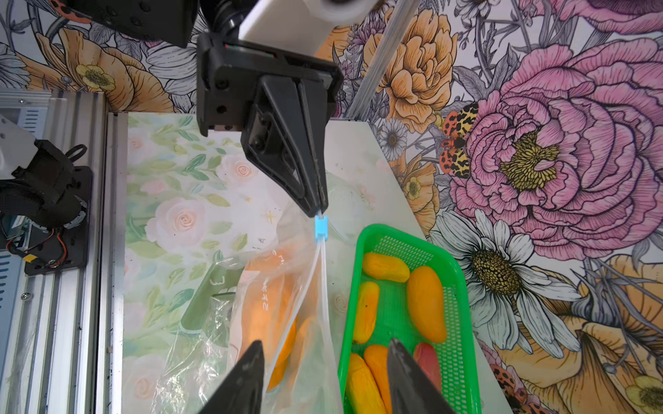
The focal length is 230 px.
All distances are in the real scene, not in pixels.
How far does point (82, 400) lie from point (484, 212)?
778 mm

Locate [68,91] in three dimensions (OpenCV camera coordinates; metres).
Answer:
(-0.572, -0.260, 0.517)

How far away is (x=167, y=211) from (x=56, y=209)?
0.147 m

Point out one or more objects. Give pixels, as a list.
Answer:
- slider (320, 228)
- bag (273, 304)

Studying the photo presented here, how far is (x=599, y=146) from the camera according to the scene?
36.7 cm

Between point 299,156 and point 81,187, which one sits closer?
point 299,156

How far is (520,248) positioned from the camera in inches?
18.78

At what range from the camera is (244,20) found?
141 millimetres

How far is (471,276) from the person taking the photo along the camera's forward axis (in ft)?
1.909

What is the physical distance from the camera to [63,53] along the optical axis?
0.466 metres

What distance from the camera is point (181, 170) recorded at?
0.519 meters

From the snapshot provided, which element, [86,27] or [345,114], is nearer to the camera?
[86,27]

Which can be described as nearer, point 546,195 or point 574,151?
point 574,151

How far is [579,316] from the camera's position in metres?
0.408

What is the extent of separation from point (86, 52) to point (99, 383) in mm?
581

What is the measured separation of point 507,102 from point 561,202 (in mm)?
207

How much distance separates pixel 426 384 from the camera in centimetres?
6.9

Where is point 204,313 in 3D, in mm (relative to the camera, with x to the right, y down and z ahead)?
(-215, 161, 412)
